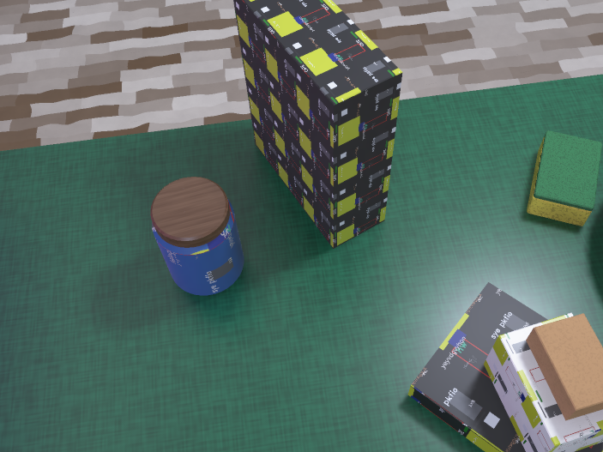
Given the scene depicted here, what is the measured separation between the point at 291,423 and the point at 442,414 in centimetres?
12.9

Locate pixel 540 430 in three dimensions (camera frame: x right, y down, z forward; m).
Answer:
(0.176, 0.150, 0.480)

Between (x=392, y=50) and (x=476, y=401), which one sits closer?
(x=476, y=401)

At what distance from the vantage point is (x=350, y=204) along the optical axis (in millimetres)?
610

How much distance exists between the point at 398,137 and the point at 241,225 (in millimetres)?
204

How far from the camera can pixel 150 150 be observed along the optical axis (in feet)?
2.42

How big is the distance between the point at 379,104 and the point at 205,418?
30.5 cm

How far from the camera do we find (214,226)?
55.7cm

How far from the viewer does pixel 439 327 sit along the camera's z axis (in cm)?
60.9

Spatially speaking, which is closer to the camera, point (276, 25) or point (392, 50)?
point (276, 25)

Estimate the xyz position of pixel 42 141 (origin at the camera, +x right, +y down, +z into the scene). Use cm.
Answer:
(-64.5, -21.1, 165.2)

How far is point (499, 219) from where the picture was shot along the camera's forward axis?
0.67 metres

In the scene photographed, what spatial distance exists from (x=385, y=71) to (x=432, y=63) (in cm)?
131.8

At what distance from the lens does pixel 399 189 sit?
2.283 ft

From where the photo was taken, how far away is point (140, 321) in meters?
0.62

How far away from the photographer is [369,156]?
565 millimetres

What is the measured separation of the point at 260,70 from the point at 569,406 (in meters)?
0.38

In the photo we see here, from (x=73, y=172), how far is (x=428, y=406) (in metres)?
0.45

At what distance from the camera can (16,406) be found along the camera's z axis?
584 mm

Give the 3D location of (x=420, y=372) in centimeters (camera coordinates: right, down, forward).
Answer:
(10.2, 12.5, 56.0)
